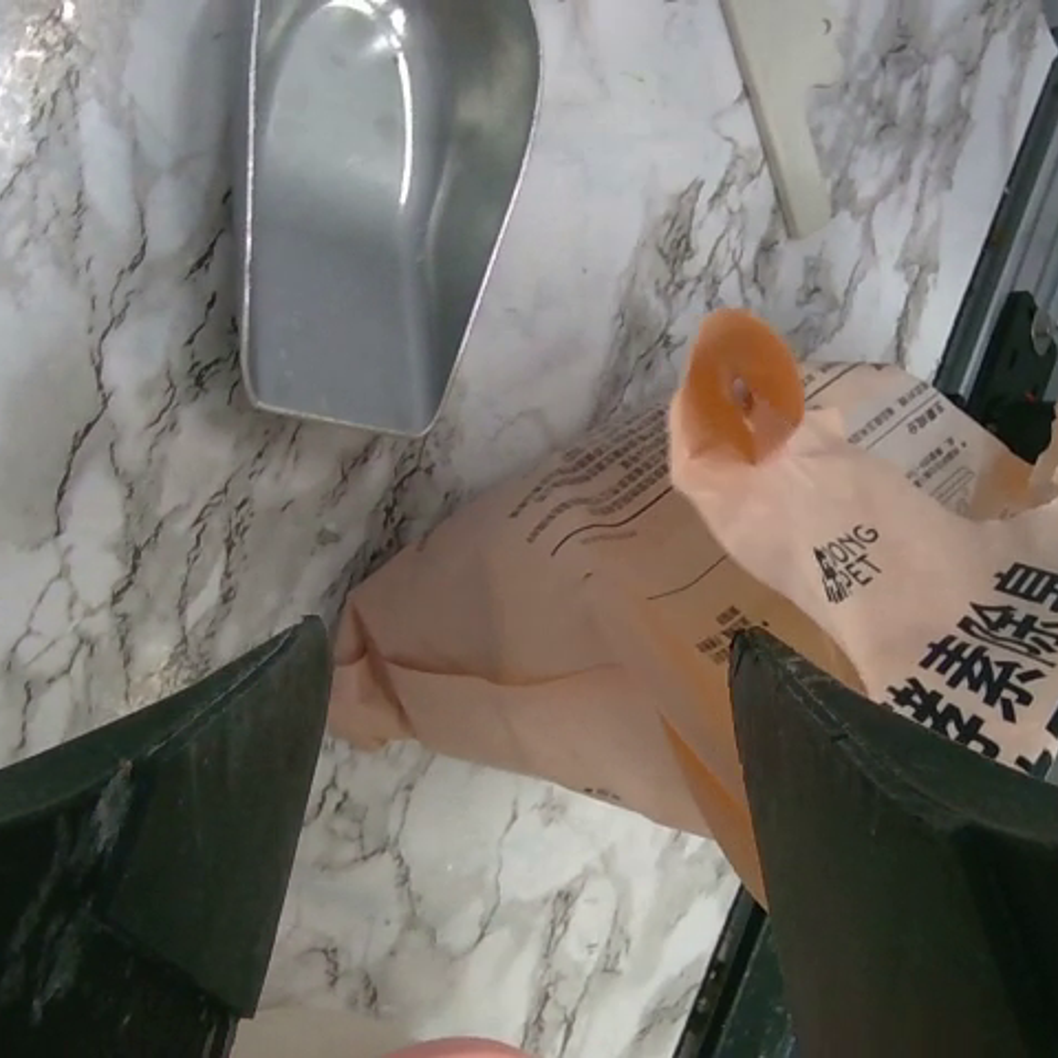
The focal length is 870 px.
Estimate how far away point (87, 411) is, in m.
0.211
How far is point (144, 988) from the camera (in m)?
0.085
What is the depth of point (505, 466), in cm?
29.7
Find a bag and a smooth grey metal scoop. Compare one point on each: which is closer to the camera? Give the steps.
Bag: at (545, 640), depth ~ 20.5 cm
Smooth grey metal scoop: at (393, 109), depth ~ 25.4 cm
Compare the depths: 20.5 < 25.4
Answer: bag
